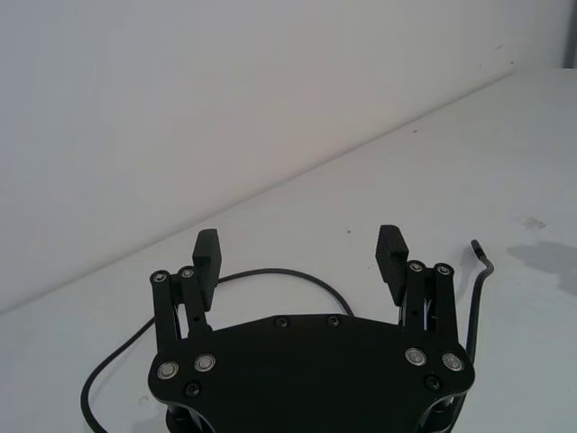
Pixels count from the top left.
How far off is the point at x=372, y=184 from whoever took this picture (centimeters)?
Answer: Looks like 49.7 cm.
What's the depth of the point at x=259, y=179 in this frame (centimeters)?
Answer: The depth is 51.3 cm.
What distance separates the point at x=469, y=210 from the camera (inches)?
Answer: Somewhere near 15.8 in.
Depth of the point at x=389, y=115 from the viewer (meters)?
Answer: Depth: 0.611 m.
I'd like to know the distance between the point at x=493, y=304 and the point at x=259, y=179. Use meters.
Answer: That's roughly 0.331 m.
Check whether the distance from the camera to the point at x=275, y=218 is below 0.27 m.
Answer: No
